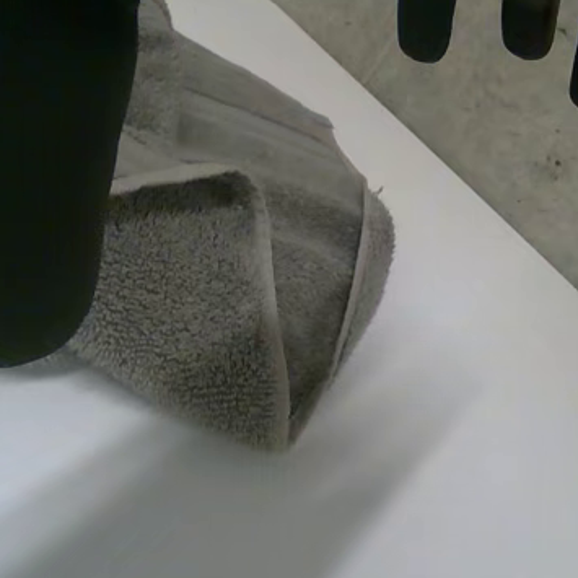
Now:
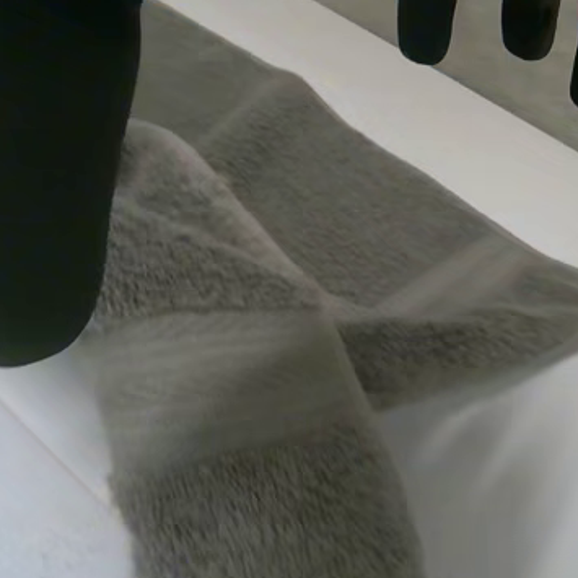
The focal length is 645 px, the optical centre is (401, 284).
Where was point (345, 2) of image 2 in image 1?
[316, 22]
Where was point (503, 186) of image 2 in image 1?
[443, 259]
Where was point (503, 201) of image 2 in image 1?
[441, 275]
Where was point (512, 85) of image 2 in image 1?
[466, 151]
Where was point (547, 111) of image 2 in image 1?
[493, 184]
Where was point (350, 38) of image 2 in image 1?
[315, 62]
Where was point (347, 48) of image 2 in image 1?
[310, 74]
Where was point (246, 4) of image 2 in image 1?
[212, 0]
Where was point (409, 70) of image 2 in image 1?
[368, 112]
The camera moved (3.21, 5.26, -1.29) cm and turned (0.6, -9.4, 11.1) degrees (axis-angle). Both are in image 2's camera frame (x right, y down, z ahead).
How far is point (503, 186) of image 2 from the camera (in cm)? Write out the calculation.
Same point in image 1: (443, 259)
Lens distortion: small
With the camera's turn undone = (443, 259) rotated by (-0.6, 9.4, -11.1) degrees = (546, 247)
Parallax in y = 247 - 186 = 61 px
Pixels from centre = 247 - 284 = -37 px
Depth = (focal length · move down - pixels from centre · move ahead) / parallax = (645 · 5.26 - (-37) · (-1.29)) / 61 = (3392.7 - 47.73) / 61 = 3344.97 / 61 = 54.8 cm
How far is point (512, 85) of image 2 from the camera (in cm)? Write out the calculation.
Same point in image 1: (466, 151)
Lens distortion: small
With the camera's turn undone = (466, 151) rotated by (-0.6, 9.4, -11.1) degrees = (547, 134)
Parallax in y = 134 - 85 = 49 px
Pixels from centre = 134 - 284 = -150 px
Depth = (focal length · move down - pixels from centre · move ahead) / parallax = (645 · 5.26 - (-150) · (-1.29)) / 49 = (3392.7 - 193.5) / 49 = 3199.2 / 49 = 65.3 cm
